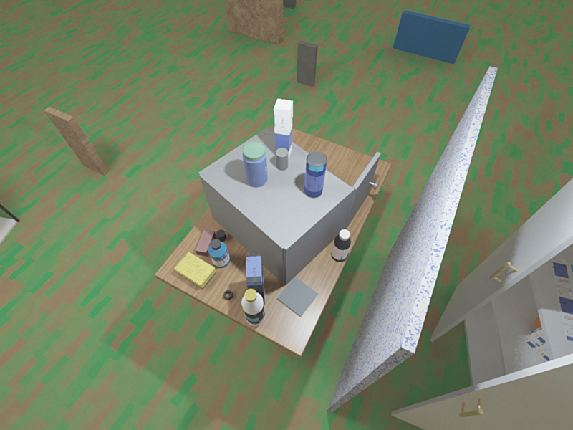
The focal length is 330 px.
Q1. Is the can @ [315, 173] located more distant from the camera compared to the tile @ [297, 296]? Reply YES or NO.
A1. NO.

Q2. Depth estimate for the cylinder @ [281, 159], please.
A2. 95.3 cm.

Q3. For the spot at pixel [372, 172] and the box @ [255, 274], how much farther from the camera is the first?
A3. 18.7 cm.

Q4. dist the cylinder @ [281, 159] to the can @ [315, 173]?
A4. 14.8 cm.

Q5. Guess how far the spot at pixel [220, 251] is from the lens.
A5. 99.1 cm.

